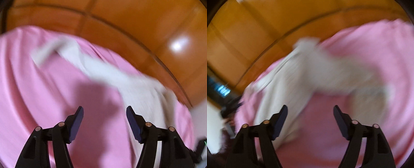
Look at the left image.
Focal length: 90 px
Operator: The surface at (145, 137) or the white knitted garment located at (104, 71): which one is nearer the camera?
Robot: the surface at (145, 137)
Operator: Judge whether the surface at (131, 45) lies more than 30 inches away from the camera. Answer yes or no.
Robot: No
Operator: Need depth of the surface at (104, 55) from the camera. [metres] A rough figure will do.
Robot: Roughly 0.33 metres.
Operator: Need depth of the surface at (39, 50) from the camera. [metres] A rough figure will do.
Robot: Close to 0.19 metres.
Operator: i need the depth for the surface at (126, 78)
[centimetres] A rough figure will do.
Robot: Looks like 28 centimetres.
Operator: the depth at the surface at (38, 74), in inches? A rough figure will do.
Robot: 6 inches from the camera.
